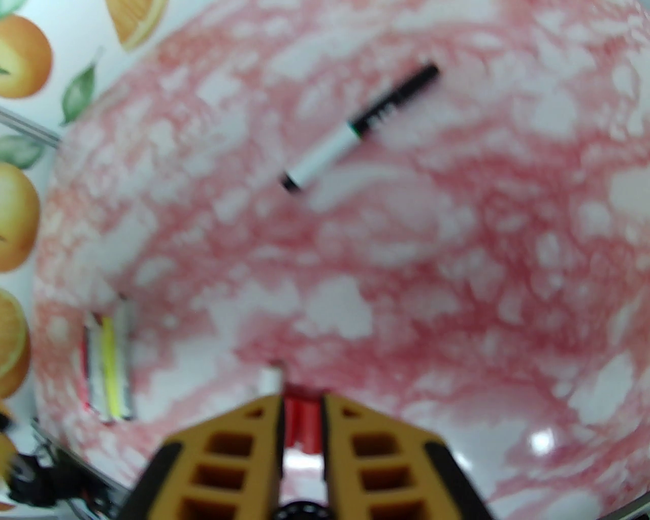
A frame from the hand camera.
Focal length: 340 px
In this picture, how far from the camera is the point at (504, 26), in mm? ~193 mm
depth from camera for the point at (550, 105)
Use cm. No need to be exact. ~17 cm
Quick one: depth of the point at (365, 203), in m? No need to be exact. ~0.22 m
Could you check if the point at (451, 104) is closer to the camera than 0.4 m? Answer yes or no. yes
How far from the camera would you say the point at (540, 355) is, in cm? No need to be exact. ~15 cm
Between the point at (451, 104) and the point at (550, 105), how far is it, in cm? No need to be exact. ~8 cm
